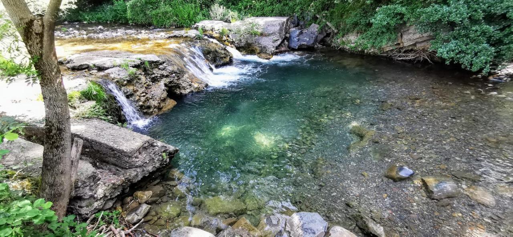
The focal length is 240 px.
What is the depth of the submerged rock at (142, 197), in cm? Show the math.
Opposite edges: (133, 195), (152, 194)
True span ~ 31.4 cm
Span in the image = sqrt((152 - 133)**2 + (195 - 194)**2) = 19 px
Depth = focal length * true span / span in the image = 240 * 31.4 / 19 = 396.6 cm
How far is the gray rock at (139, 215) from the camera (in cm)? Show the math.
Opposite edges: (126, 221), (149, 204)
True span ~ 41.3 cm
Span in the image = sqrt((149 - 126)**2 + (221 - 204)**2) = 29 px
Depth = focal length * true span / span in the image = 240 * 41.3 / 29 = 341.8 cm
